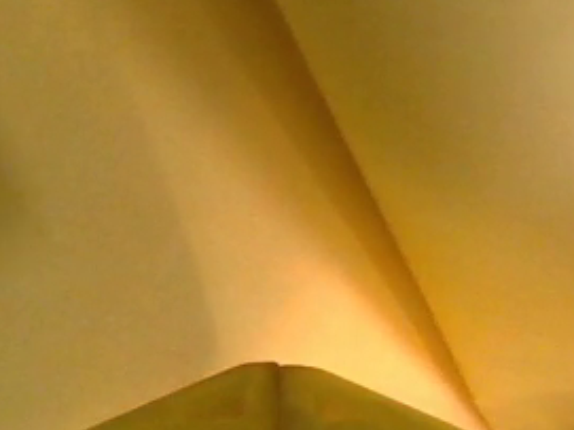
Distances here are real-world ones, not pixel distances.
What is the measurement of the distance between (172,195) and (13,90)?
2.2 centimetres

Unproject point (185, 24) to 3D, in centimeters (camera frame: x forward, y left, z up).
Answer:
(9.1, 1.1, 2.1)

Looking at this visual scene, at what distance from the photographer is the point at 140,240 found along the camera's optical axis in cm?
9.4

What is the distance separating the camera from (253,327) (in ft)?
0.347

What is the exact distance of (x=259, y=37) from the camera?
96 mm

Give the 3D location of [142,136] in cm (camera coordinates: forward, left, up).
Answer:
(9.1, 1.6, 0.9)

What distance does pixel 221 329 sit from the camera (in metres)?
0.103

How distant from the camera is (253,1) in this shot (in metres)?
0.095

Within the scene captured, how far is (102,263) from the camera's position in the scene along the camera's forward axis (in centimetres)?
9.2

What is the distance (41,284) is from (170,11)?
33 mm

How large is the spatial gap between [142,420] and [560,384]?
56mm

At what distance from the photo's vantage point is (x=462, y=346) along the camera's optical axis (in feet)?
0.374

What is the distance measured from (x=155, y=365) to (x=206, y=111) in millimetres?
30

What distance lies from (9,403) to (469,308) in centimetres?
5.5

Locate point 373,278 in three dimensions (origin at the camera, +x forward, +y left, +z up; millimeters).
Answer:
(115, -12, -8)

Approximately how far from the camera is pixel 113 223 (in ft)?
0.300

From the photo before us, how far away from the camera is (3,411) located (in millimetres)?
90
